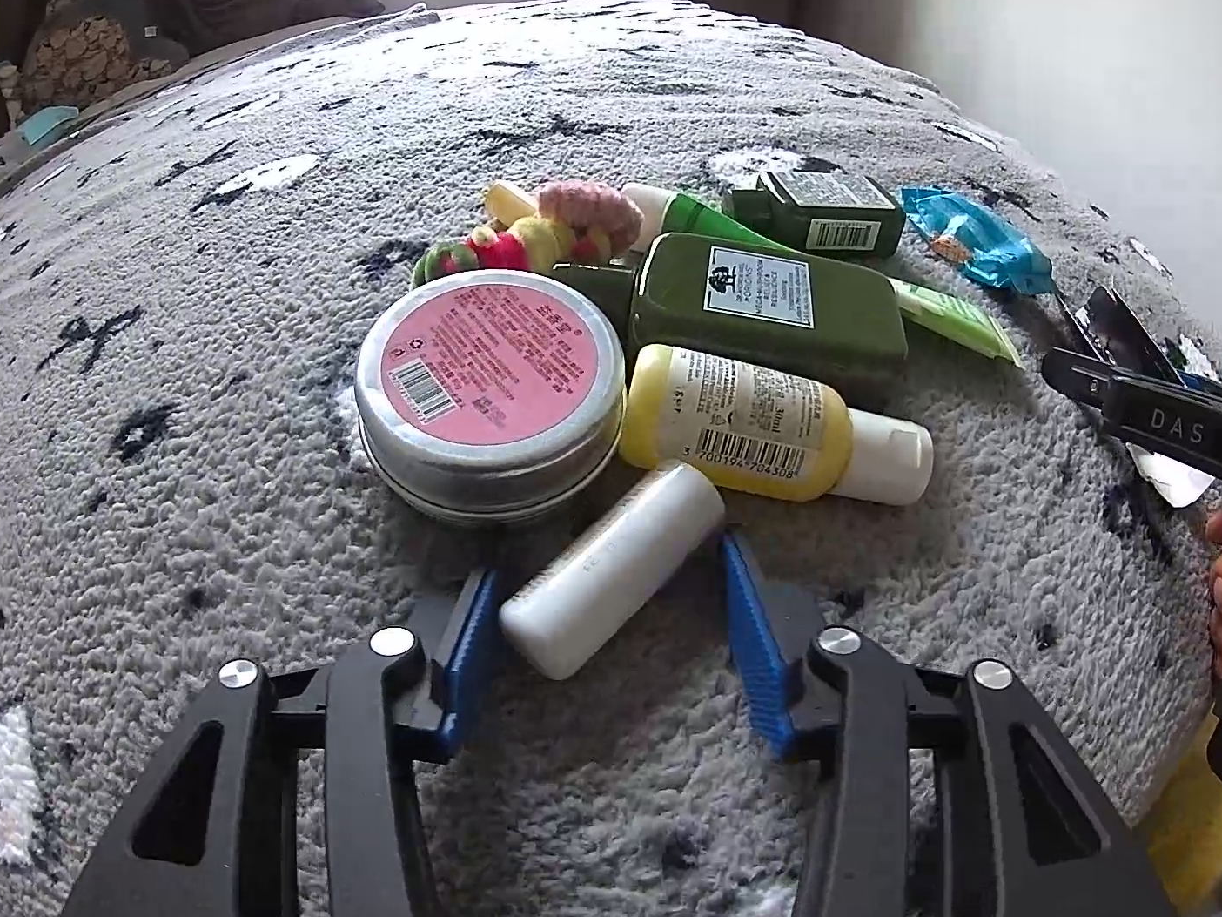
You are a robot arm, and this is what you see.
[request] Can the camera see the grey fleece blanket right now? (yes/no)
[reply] yes
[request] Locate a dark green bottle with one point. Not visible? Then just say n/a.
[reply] (764,306)
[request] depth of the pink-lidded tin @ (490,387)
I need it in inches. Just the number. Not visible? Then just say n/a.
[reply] 4.5
